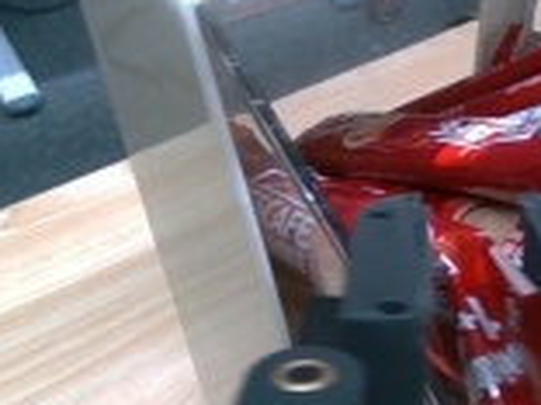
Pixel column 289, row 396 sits 6.8 centimeters from the camera.
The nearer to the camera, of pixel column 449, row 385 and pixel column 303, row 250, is pixel column 449, row 385.
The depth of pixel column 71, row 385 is 36.4 centimeters.
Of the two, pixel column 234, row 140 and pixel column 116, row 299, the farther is pixel column 116, row 299.
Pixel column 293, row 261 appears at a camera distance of 13.4 centimeters.
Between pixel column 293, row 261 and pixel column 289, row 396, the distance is 6.6 centimeters.
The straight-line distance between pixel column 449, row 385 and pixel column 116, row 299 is 32.2 centimeters.
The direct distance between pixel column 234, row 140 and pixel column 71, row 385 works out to 27.0 centimeters.
